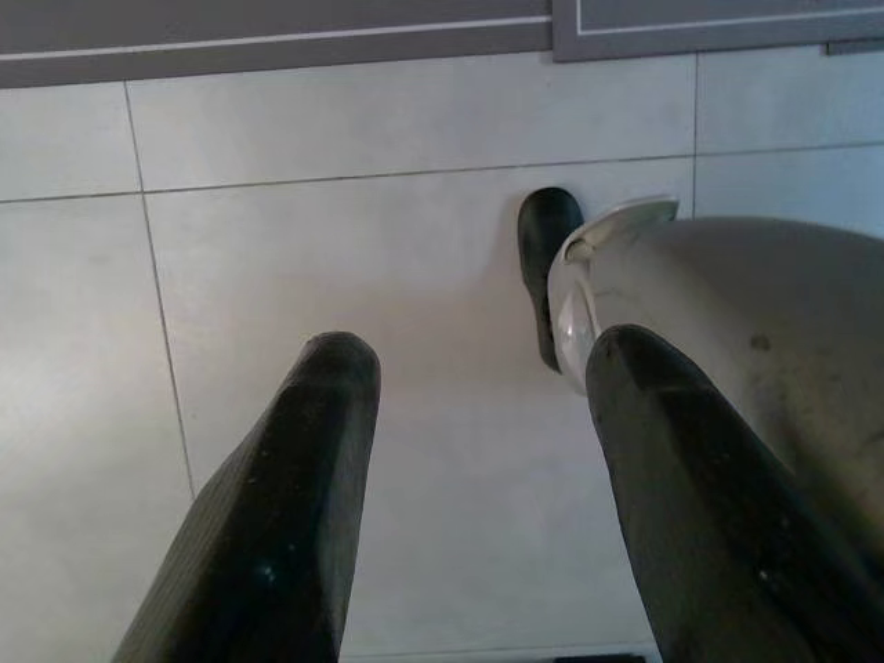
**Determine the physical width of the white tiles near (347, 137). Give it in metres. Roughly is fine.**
0.10 metres

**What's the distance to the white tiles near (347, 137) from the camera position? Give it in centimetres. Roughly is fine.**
56 centimetres

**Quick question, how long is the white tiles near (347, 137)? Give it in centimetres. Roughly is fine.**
57 centimetres

